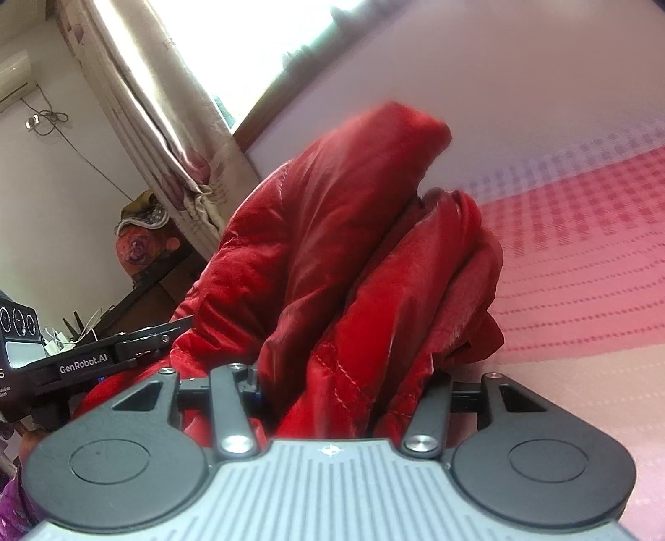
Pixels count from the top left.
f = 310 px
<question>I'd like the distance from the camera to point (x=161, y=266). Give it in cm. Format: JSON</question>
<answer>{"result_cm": 97.3}</answer>
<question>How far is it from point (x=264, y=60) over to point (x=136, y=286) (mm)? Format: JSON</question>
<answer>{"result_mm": 808}</answer>
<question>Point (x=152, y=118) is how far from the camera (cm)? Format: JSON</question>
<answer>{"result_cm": 67.0}</answer>
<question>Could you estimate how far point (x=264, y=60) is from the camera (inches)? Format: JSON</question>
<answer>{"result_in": 25.3}</answer>
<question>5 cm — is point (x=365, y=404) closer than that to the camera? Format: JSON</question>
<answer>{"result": false}</answer>
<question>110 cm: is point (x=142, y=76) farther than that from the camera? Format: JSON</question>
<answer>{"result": false}</answer>
